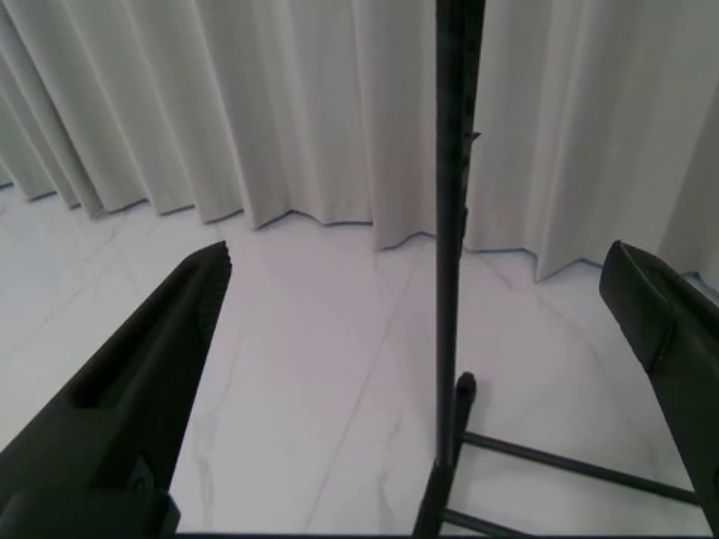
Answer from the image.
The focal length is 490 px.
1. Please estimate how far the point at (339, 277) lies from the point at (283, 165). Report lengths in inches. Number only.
13.8
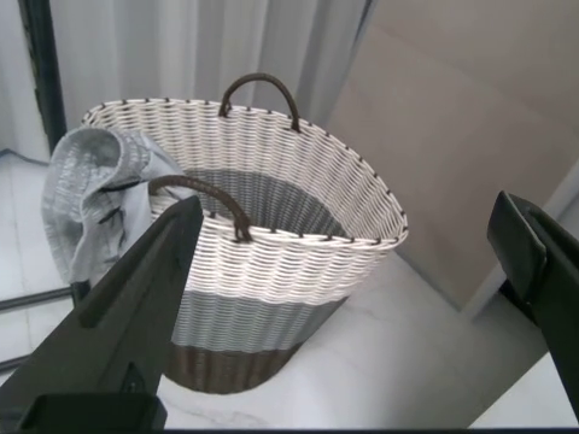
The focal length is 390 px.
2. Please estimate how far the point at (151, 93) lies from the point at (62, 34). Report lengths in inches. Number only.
11.3
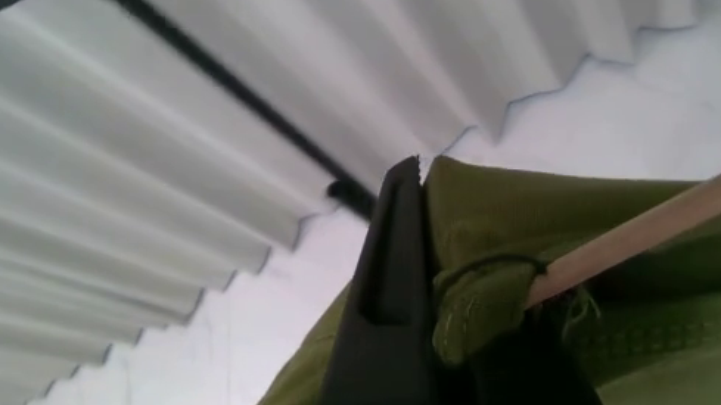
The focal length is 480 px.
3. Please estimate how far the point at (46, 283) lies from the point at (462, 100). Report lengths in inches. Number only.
53.5
